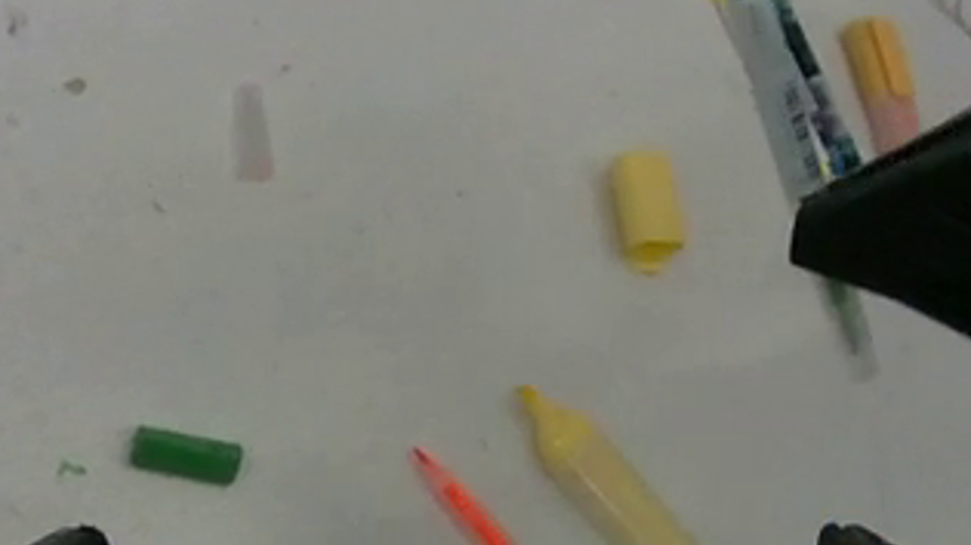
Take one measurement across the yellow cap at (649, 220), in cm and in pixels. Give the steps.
Actual size ≈ 4.5 cm
Edges: (638, 153), (658, 269)
Size in the image = √((658 − 638)² + (269 − 153)²) = 118 px
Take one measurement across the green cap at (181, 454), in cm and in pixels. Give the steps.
Actual size ≈ 3.1 cm
Edges: (131, 444), (239, 466)
Size in the image = √((239 − 131)² + (466 − 444)²) = 110 px
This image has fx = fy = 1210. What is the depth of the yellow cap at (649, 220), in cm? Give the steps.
Distance from the camera = focal length × actual size ÷ size in the image = 1210 × 4.5 ÷ 118 = 46.1 cm
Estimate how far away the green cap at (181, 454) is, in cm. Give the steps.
Distance from the camera = focal length × actual size ÷ size in the image = 1210 × 3.1 ÷ 110 = 34.1 cm
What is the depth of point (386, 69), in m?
0.44
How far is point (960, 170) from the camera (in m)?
0.24
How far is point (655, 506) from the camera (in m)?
0.41
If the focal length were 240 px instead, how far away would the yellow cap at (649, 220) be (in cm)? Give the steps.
Distance from the camera = focal length × actual size ÷ size in the image = 240 × 4.5 ÷ 118 = 9.2 cm
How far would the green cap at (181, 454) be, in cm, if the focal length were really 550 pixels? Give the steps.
Distance from the camera = focal length × actual size ÷ size in the image = 550 × 3.1 ÷ 110 = 15.5 cm
